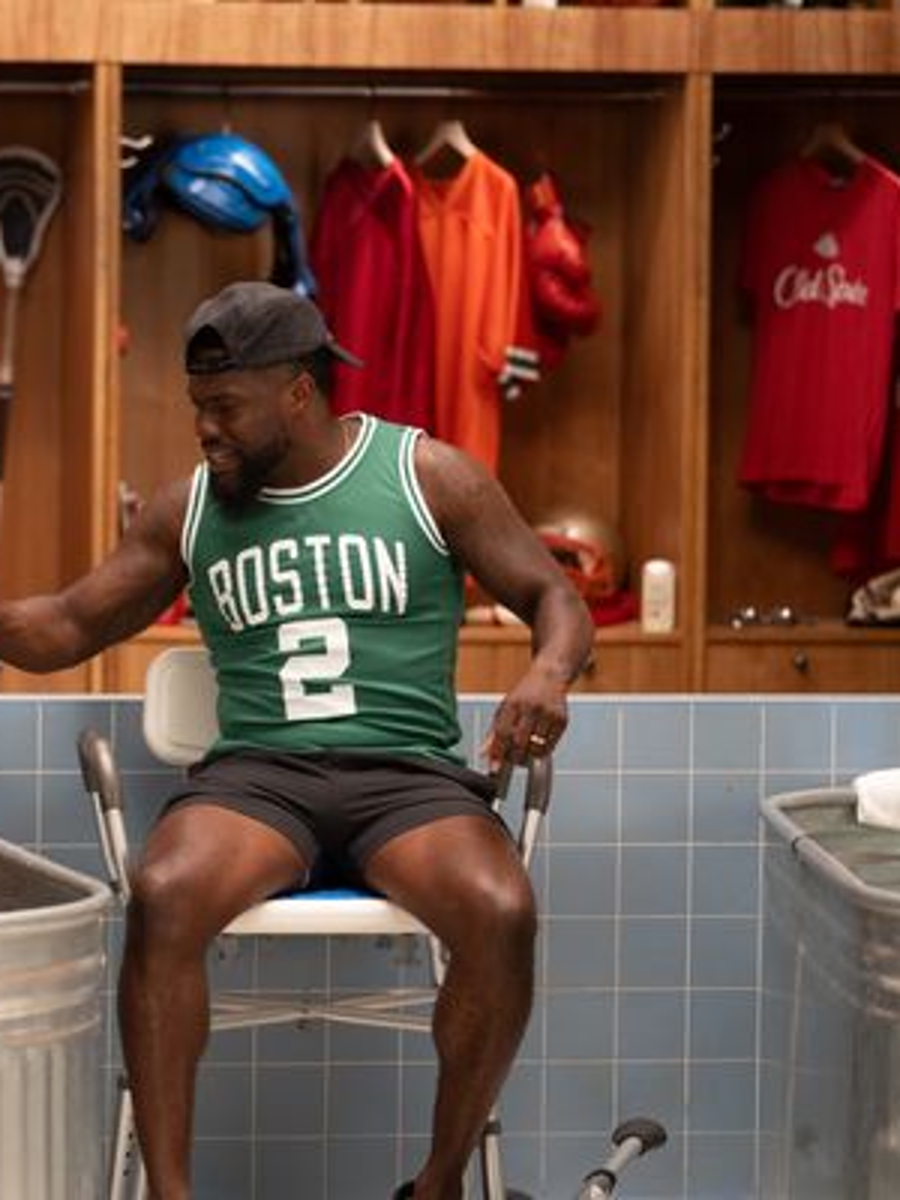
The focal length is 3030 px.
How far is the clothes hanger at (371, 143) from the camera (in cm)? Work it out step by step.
Edge pixels: (375, 119), (375, 167)
Actual size ≈ 10.5 cm
Apparent size = 167 - 119 = 48 px
Depth = focal length × actual size / apparent size = 3030 × 10.5 / 48 = 662.8 cm
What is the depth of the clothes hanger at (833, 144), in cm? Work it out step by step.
Edge pixels: (810, 135), (864, 158)
Actual size ≈ 13.1 cm
Apparent size = √((864 - 810)² + (158 - 135)²) = 59 px
Depth = focal length × actual size / apparent size = 3030 × 13.1 / 59 = 672.8 cm
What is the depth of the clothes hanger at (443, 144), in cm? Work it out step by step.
Edge pixels: (417, 152), (481, 152)
Actual size ≈ 14.2 cm
Apparent size = 481 - 417 = 64 px
Depth = focal length × actual size / apparent size = 3030 × 14.2 / 64 = 672.3 cm
